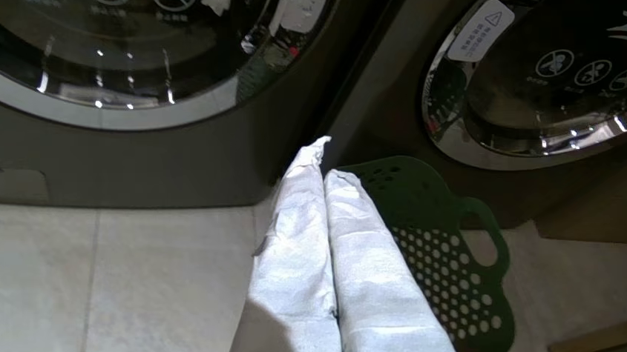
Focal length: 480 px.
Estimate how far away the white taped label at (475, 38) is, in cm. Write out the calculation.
Actual size ≈ 9.1 cm
Edges: (458, 60), (504, 4)
Apparent size = √((504 − 458)² + (60 − 4)²) = 72 px
Distance from the camera = focal length × actual size ÷ apparent size = 480 × 9.1 ÷ 72 = 60.7 cm
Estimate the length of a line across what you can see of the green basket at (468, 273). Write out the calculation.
Actual size ≈ 37.1 cm
Edges: (394, 156), (512, 343)
Apparent size = √((512 − 394)² + (343 − 156)²) = 221 px
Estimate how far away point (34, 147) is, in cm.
78.9
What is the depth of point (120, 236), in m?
0.985
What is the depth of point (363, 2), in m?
0.649
